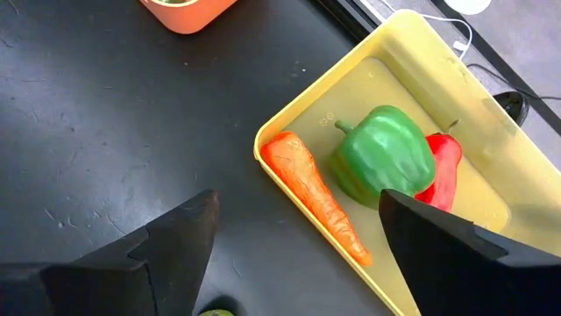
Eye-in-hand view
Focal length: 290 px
the red pepper near (443, 166) fingertip range: 206 millimeters
the green pepper near (383, 162) side relative to gripper (left/right): right
the yellow-green bin near (491, 201) forward offset from the jaw tips along the gripper's pointing direction: 167 millimeters
end effector lateral offset to the yellow-green bin near (491, 201): right: 214 millimeters
the green pepper near (383, 162) ahead of fingertips along the gripper's pointing direction: 104 millimeters
